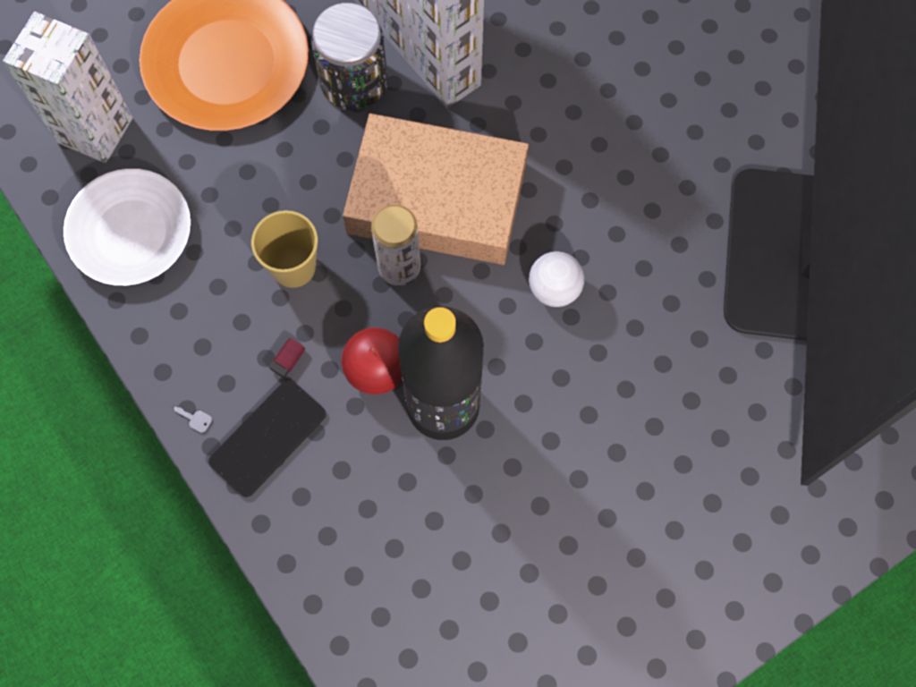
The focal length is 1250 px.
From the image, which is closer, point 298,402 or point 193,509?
point 298,402

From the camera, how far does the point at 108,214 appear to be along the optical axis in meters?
1.571

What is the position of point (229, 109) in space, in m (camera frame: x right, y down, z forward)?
(-0.295, -0.302, 1.611)

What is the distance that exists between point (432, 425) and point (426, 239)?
0.804 feet

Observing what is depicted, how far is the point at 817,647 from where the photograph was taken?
2.038 m

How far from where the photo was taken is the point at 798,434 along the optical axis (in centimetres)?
149.0

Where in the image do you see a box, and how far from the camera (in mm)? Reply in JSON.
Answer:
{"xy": [69, 86], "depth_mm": 1429}

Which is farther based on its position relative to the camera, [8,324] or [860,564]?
[8,324]

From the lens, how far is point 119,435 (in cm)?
214.4

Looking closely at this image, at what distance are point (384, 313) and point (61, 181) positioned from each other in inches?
17.77

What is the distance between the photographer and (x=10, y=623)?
204.8 centimetres

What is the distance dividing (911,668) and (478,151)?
1154 millimetres

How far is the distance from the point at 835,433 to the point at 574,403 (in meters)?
0.339

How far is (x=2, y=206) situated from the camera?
227.3 centimetres

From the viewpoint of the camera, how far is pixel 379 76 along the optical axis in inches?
61.82

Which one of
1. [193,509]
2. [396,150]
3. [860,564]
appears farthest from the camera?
[193,509]

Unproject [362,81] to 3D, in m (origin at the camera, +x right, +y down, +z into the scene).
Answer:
(-0.118, -0.325, 1.550)

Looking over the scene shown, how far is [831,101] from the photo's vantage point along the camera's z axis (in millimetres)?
1448

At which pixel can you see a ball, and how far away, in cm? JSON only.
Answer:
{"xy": [556, 279], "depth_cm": 148.0}
